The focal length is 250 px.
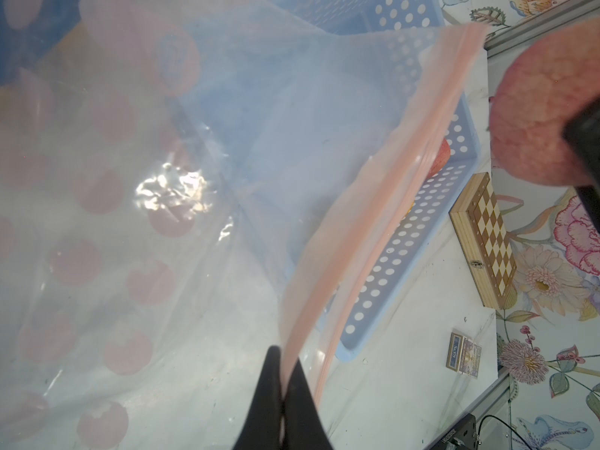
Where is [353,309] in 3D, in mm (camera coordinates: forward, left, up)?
(251, -50, -76)

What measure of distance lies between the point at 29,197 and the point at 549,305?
0.869 meters

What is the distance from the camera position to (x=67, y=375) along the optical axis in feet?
0.545

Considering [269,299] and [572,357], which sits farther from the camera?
[572,357]

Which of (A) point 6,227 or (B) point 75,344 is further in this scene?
(B) point 75,344

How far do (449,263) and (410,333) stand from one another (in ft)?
0.514

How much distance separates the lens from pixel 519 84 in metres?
0.120

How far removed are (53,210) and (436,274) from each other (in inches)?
20.21

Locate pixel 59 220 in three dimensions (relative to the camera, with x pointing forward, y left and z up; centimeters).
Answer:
(16.2, 16.7, 0.3)

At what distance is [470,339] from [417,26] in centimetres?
53.2

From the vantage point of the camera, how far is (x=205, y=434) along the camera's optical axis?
0.730 feet

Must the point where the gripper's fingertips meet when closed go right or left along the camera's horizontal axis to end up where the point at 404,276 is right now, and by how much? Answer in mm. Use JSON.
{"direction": "right", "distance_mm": 111}

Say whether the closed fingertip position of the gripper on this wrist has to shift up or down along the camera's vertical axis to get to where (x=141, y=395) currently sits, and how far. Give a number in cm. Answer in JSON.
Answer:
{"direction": "down", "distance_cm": 7.8}

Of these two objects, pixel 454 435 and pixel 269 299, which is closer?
pixel 269 299

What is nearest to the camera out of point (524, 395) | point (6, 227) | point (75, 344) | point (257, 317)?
point (6, 227)

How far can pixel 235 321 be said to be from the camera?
239 millimetres

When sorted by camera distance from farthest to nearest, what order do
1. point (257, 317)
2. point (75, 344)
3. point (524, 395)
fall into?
point (524, 395) → point (257, 317) → point (75, 344)

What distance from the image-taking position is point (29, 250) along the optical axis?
6.06 inches

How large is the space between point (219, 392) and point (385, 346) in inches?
9.62

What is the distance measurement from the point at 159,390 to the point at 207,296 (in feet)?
0.253

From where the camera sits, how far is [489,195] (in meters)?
0.522

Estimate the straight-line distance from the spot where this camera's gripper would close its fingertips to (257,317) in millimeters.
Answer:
165

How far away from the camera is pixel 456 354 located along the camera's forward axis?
0.474 m

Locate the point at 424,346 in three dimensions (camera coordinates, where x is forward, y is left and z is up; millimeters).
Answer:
(437, -203, -186)

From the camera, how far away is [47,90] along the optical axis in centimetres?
15.8

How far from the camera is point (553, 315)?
0.595 m

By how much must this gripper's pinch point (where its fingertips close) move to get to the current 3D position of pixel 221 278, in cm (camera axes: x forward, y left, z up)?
(13.4, 6.7, 0.2)
